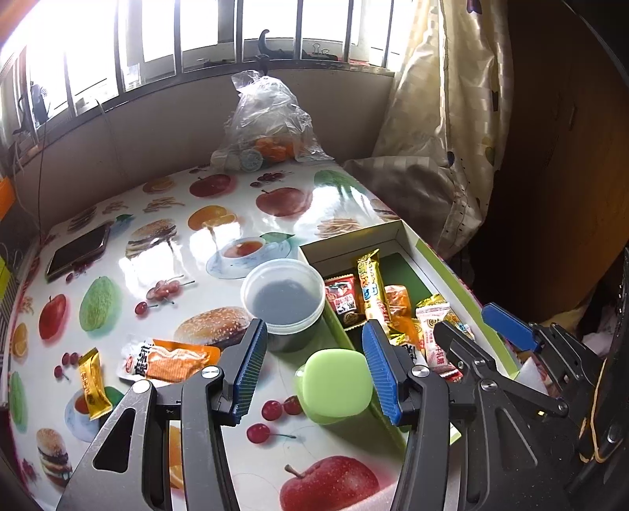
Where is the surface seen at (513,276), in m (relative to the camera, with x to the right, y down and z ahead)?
(0.727, 0.043, 0.652)

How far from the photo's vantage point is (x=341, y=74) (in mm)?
486

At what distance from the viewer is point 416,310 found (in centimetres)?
22.2

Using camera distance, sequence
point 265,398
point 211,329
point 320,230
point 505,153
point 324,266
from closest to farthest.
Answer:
point 265,398 → point 211,329 → point 324,266 → point 320,230 → point 505,153

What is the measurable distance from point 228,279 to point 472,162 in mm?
607

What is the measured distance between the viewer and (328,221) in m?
0.348

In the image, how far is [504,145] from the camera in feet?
1.382

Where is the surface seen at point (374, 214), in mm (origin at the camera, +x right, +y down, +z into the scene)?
(96, -78, 361)

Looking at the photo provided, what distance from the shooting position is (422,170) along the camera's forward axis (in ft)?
1.787

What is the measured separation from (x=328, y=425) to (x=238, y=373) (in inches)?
5.64

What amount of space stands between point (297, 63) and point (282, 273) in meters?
0.534

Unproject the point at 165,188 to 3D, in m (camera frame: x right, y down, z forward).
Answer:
(-0.296, -0.152, 0.406)

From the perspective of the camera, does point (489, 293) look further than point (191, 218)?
Yes

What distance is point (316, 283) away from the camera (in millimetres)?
201

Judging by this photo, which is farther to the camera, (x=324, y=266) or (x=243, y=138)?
(x=243, y=138)

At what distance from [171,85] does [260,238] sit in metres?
0.419

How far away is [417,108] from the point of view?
54.0 centimetres

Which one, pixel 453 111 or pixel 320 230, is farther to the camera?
pixel 453 111

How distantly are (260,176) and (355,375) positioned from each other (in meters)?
0.397

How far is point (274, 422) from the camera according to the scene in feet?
0.570

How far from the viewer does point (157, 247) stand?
0.982 feet

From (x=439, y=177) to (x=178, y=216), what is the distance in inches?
23.70

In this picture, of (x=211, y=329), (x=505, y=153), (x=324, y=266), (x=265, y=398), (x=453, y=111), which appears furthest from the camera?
(x=505, y=153)
